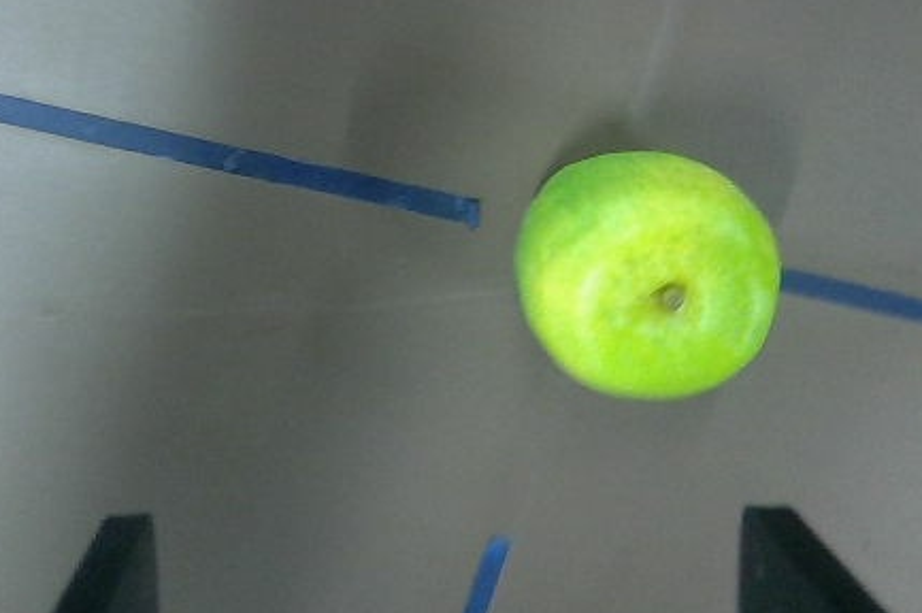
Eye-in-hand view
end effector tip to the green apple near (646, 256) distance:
184 mm
